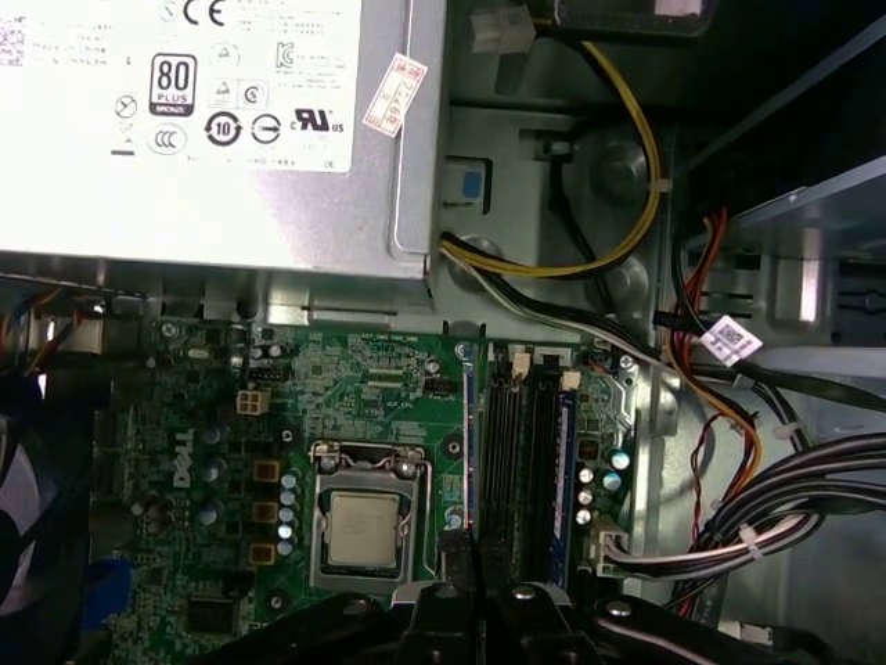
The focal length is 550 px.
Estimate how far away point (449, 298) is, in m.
0.255
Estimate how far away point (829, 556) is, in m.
0.261
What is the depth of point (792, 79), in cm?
19.1
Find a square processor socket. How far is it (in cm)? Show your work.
Location: (364, 520)
Edge pixels: (360, 566), (365, 493)
Apparent span = sqrt((365 - 360)**2 + (566 - 493)**2) = 73 px
Physical span ~ 3.2 cm
Distance = focal length * physical span / apparent span = 550 * 3.2 / 73 = 24.1 cm
